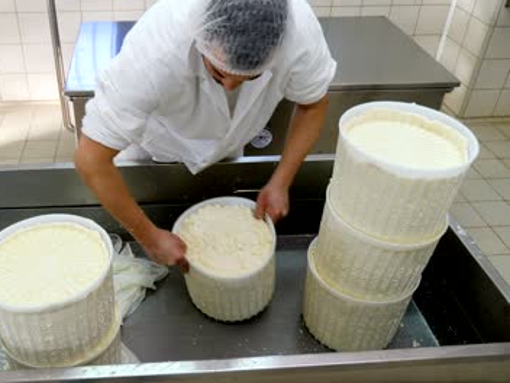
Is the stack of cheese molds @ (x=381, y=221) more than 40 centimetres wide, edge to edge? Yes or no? no
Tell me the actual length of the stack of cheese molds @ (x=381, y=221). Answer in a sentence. The span of the stack of cheese molds @ (x=381, y=221) along its longest direction is 55 centimetres.
